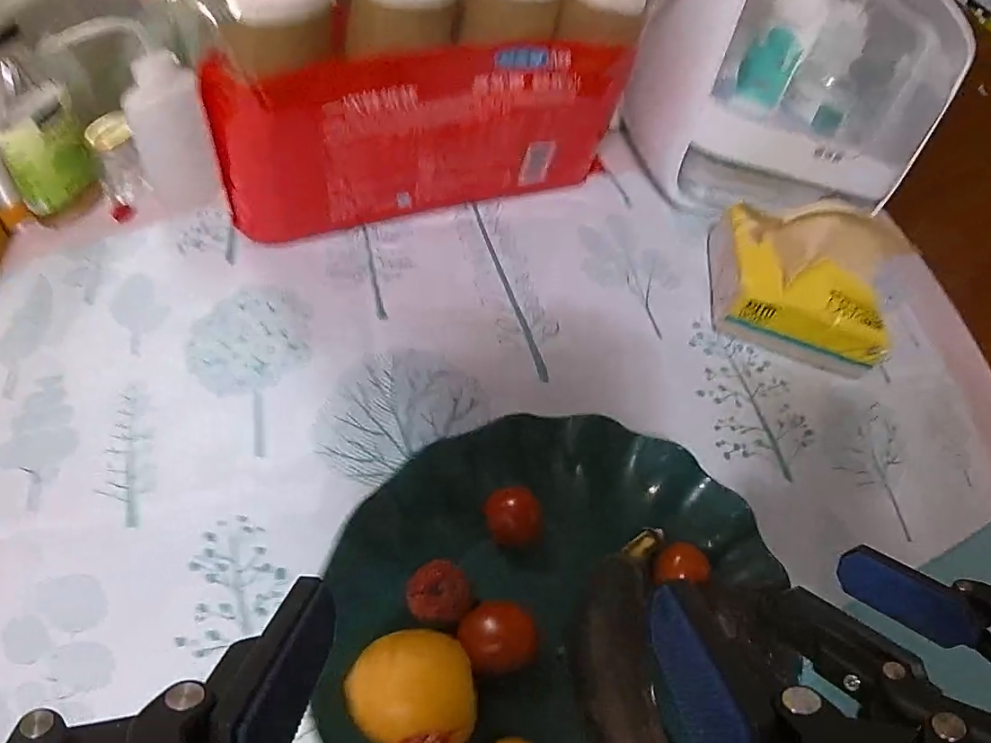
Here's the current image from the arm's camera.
If the blackened banana were nudged slightly to the left in the image, would the gap between it and the dark red lychee in the photo shrink?
yes
Which way should the wrist shift in the image, right or left, to go from hovering above the dark red lychee to hovering above the blackened banana?
right
